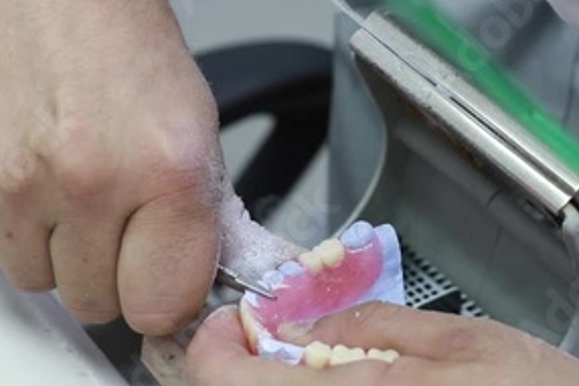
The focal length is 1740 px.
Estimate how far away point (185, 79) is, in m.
0.58
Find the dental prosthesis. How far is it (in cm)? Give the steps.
Position in the image: (324, 296)
Edges: (252, 348), (397, 243)
Apparent size = sqrt((397 - 252)**2 + (348 - 243)**2) = 179 px
Physical size ~ 5.7 cm
Distance = focal length * physical size / apparent size = 1740 * 5.7 / 179 = 55.4 cm
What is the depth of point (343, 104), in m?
0.80
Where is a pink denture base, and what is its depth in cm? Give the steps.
Position in the image: (322, 290)
Edges: (260, 322), (381, 259)
Apparent size = sqrt((381 - 260)**2 + (322 - 259)**2) = 136 px
Physical size ~ 4.4 cm
Distance = focal length * physical size / apparent size = 1740 * 4.4 / 136 = 56.3 cm
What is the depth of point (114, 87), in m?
0.57
